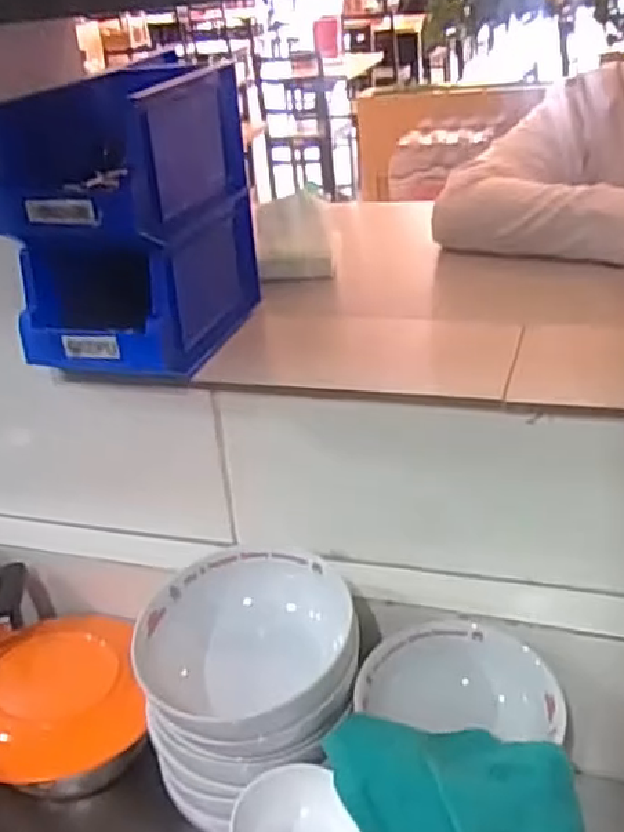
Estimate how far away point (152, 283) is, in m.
0.73
